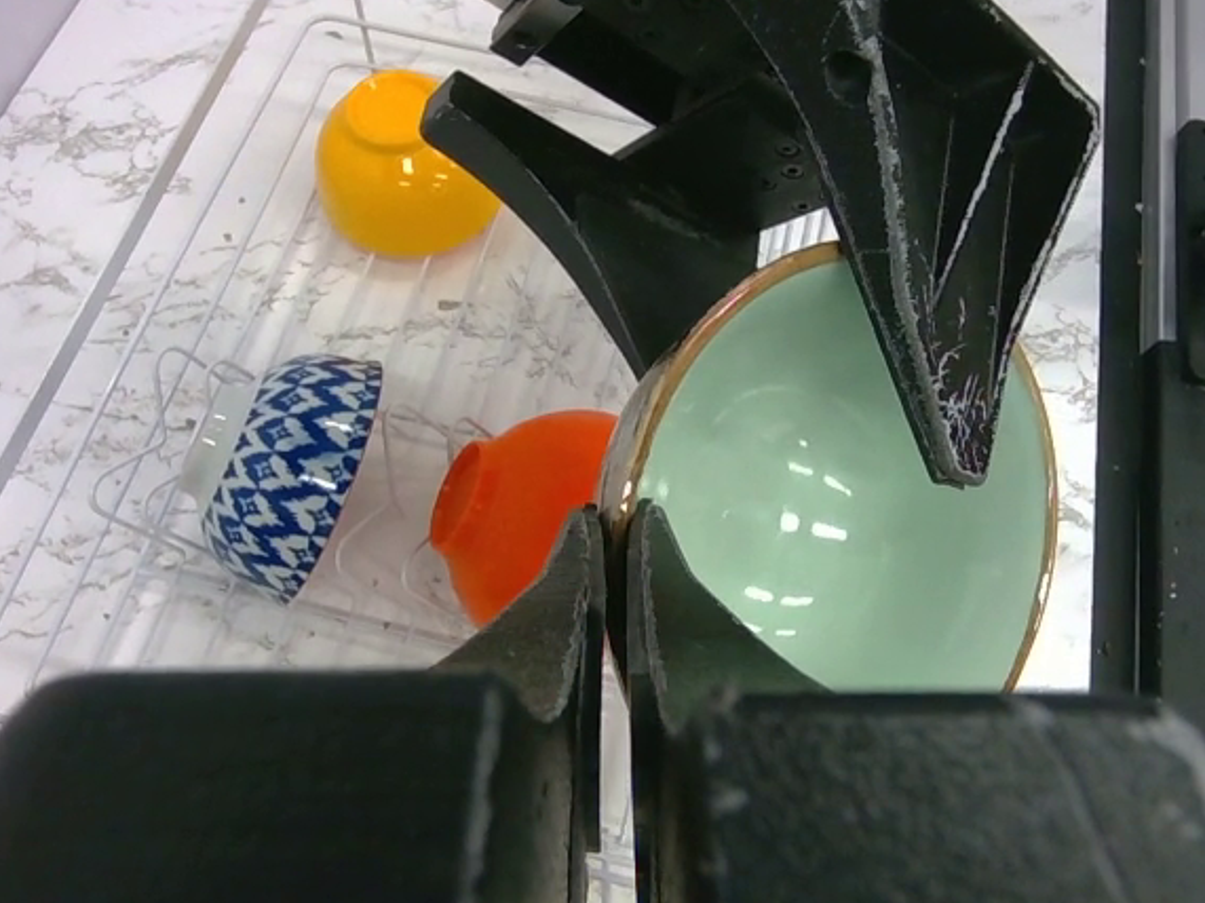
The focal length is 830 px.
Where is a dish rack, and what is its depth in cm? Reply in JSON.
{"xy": [231, 281], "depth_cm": 48.4}
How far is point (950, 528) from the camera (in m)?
0.192
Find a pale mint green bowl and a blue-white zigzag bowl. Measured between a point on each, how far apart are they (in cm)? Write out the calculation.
Pale mint green bowl: pixel (883, 579), depth ≈ 19.4 cm
Blue-white zigzag bowl: pixel (269, 494), depth ≈ 31.7 cm
Offset across the image ≈ 19.9 cm
Depth offset = 31.7 − 19.4 = 12.3 cm
Distance = √(offset across the image² + depth offset²) = √(19.9² + 12.3²) = 23.4 cm
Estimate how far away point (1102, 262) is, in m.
0.524
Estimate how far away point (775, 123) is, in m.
0.194
